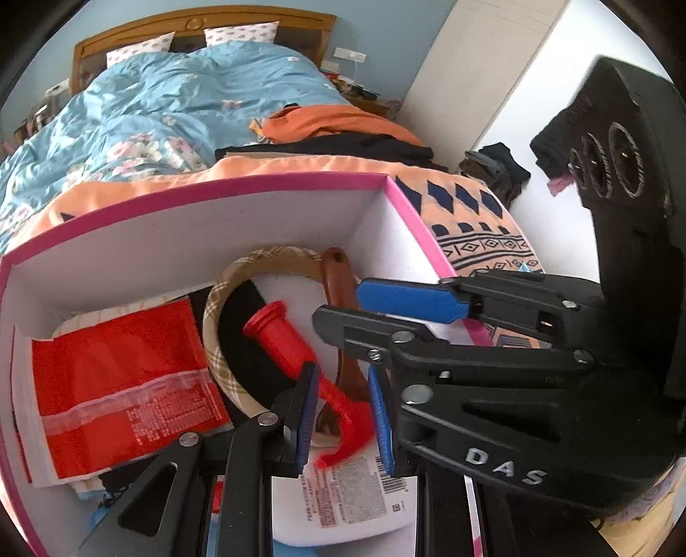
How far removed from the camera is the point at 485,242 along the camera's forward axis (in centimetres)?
37.9

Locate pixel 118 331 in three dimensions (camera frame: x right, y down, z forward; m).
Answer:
(-0.154, 0.020, 0.131)

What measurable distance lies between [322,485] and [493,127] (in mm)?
1920

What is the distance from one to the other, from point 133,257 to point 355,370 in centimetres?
17.7

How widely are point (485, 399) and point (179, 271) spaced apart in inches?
7.66

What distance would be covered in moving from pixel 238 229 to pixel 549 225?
1.60m

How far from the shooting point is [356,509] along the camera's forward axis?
127mm

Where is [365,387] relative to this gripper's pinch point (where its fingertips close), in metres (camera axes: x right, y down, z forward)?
(0.016, 0.027, 0.057)

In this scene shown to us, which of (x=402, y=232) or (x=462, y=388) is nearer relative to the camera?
(x=462, y=388)

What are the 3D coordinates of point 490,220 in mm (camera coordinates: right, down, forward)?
(279, -157, 432)

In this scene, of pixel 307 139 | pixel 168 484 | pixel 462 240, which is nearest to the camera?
pixel 168 484

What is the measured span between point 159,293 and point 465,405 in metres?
0.21

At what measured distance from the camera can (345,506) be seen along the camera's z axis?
12.7cm

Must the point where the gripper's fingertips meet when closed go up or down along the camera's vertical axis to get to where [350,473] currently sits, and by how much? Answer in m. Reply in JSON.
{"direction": "down", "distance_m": 0.075}

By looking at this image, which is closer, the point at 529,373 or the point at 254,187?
the point at 529,373

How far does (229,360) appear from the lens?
0.16 meters

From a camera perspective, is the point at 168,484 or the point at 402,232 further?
the point at 402,232

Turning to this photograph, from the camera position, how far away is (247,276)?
0.19 m

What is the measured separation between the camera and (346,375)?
187mm

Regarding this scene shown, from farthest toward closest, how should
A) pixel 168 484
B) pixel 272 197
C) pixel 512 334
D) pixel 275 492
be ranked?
1. pixel 512 334
2. pixel 272 197
3. pixel 275 492
4. pixel 168 484

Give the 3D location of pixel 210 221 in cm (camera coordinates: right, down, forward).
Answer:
(-8.4, -5.1, 14.6)

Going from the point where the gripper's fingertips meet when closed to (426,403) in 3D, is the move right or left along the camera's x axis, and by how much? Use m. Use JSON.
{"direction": "right", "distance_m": 0.022}

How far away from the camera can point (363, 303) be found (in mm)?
134

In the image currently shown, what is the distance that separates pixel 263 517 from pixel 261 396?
0.397 ft

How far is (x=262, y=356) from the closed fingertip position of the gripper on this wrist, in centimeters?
7.0

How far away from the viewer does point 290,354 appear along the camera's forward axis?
16.4 cm

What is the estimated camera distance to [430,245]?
0.16m
